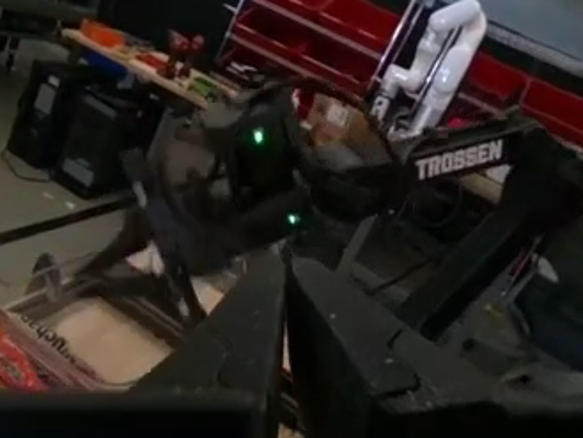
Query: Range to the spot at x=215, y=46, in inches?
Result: approx. 170.4in
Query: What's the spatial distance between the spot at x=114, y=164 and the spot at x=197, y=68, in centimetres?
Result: approx. 96.7cm
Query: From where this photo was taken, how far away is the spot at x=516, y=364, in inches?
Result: approx. 132.2in
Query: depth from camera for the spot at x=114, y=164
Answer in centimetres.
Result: approx. 305.8cm
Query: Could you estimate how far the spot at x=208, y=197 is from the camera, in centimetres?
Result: approx. 46.2cm
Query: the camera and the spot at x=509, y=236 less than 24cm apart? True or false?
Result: false
